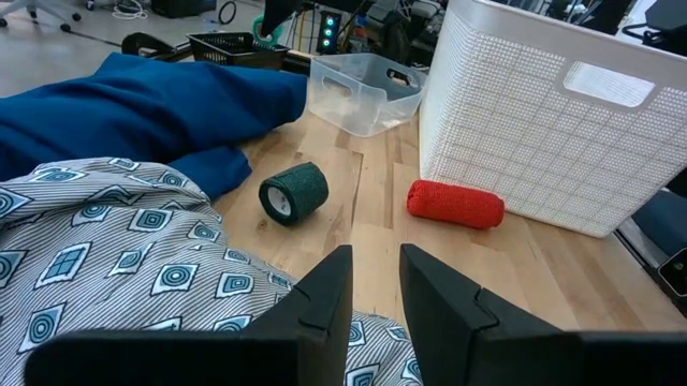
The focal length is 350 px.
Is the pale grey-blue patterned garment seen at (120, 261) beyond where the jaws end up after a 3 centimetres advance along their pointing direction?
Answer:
yes
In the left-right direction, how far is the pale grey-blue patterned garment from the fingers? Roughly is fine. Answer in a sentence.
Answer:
That's 12 centimetres to the left.
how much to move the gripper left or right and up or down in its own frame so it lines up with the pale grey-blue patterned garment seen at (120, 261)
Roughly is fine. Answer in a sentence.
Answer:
Move 12 centimetres to the left and 3 centimetres down.
